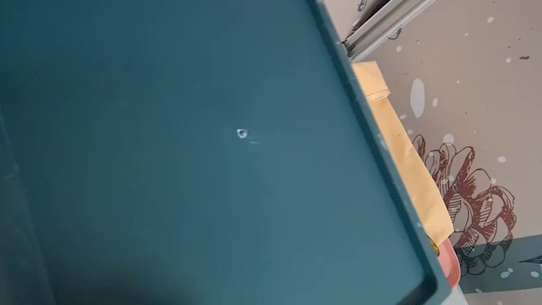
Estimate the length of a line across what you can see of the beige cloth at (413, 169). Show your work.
Real size ~ 31.8 cm
Edge pixels: (364, 62), (445, 239)
Apparent size = sqrt((445 - 364)**2 + (239 - 62)**2) = 195 px
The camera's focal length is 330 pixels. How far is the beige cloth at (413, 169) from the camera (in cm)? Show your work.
Depth = focal length * real size / apparent size = 330 * 31.8 / 195 = 53.8 cm
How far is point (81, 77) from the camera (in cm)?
10.6
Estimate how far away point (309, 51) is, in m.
0.18
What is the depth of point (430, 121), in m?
0.61
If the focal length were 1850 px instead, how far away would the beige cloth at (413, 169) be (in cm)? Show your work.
Depth = focal length * real size / apparent size = 1850 * 31.8 / 195 = 301.7 cm
